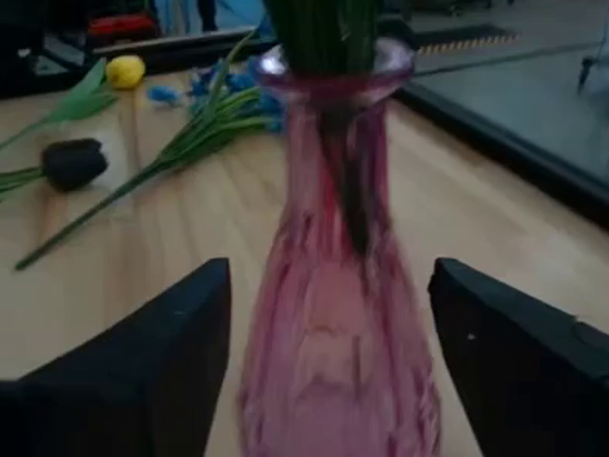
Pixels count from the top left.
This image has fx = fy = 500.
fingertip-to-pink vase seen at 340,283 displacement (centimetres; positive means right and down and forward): (0.2, 0.9, 1.3)
